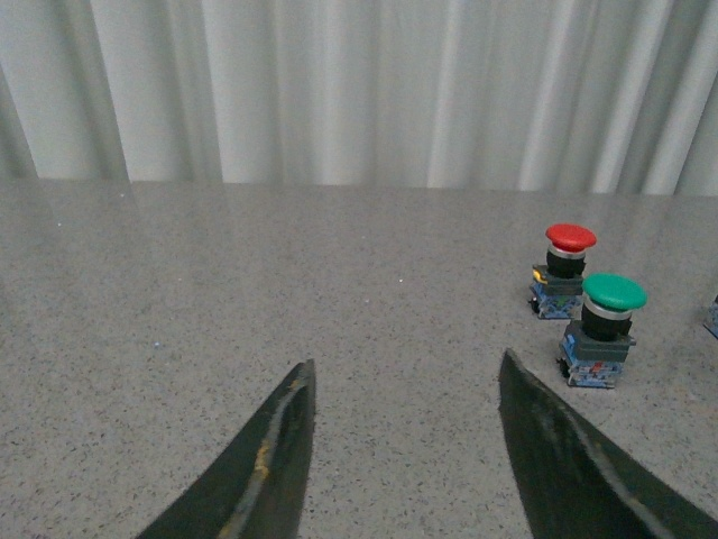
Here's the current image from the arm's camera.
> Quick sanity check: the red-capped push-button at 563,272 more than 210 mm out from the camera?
Yes.
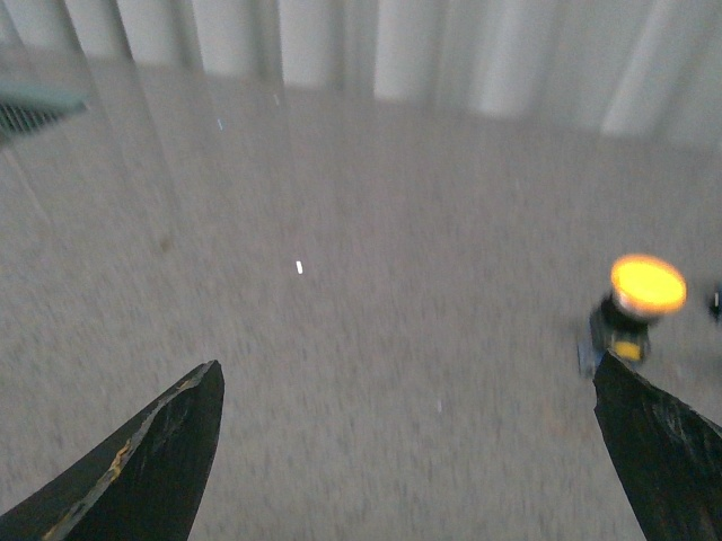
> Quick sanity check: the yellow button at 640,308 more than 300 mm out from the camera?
No.
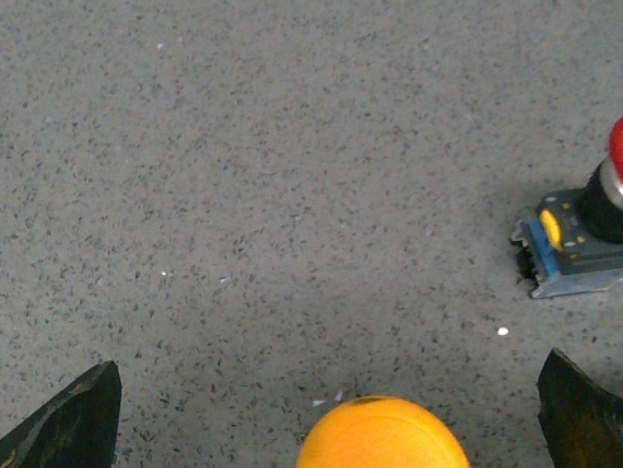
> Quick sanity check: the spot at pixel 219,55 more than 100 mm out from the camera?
Yes.
